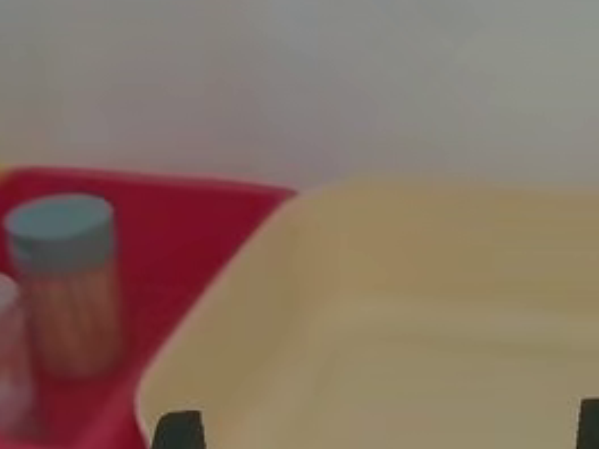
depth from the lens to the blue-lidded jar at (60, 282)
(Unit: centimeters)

~42 centimeters.

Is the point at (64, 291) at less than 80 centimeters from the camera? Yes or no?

Yes.

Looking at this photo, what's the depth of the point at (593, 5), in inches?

~18 inches.

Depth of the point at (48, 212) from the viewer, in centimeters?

~43 centimeters.

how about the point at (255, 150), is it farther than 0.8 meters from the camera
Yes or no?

No.

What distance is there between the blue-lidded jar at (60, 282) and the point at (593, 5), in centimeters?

~30 centimeters.

